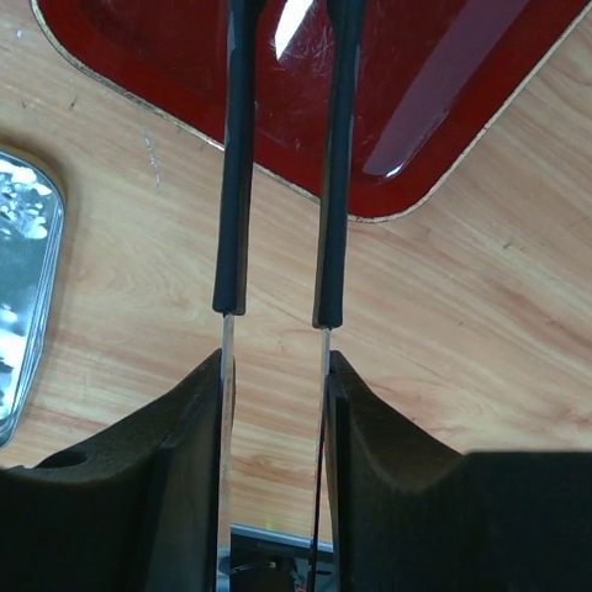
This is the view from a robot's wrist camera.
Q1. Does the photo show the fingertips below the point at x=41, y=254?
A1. yes

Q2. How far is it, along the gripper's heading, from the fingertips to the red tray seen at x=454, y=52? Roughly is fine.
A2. roughly 0.13 m

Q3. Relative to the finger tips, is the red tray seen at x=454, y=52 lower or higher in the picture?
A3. higher

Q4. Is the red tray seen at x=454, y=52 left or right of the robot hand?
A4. right

